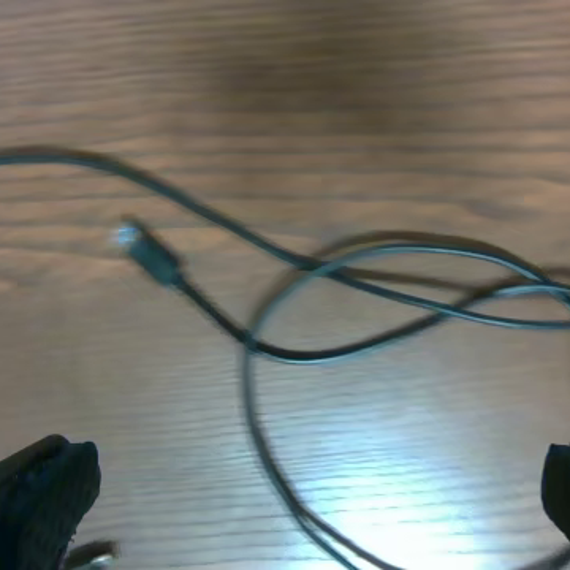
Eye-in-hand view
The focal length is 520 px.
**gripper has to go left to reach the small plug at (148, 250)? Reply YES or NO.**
YES

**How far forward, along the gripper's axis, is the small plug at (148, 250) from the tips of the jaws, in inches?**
Around 6.9 inches

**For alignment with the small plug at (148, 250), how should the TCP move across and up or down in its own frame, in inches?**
3.6 inches left and 1.1 inches down

